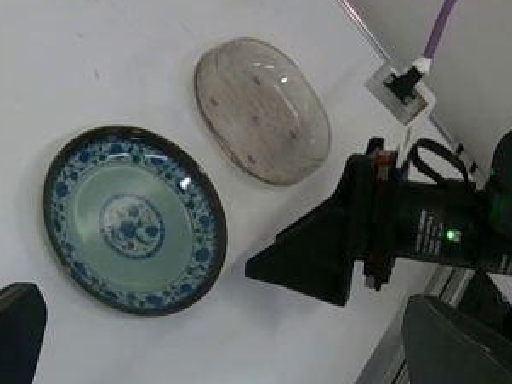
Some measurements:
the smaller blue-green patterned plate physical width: 0.15m
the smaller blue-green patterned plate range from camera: 0.51m
